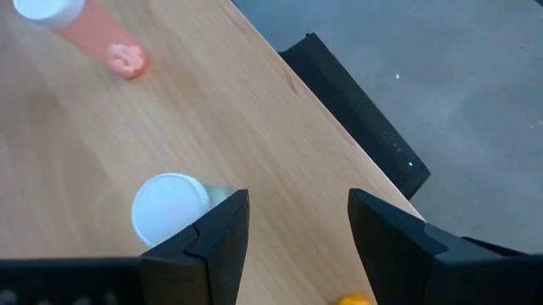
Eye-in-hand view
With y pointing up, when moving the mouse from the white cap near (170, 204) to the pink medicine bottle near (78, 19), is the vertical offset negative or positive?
Positive.
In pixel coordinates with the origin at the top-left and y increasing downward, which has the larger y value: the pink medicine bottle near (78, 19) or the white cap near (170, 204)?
The white cap.
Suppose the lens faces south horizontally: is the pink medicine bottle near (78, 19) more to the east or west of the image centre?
East.
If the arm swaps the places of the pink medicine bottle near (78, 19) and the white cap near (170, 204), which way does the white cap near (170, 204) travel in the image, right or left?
Left.
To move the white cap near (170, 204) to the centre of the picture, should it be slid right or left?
Right.
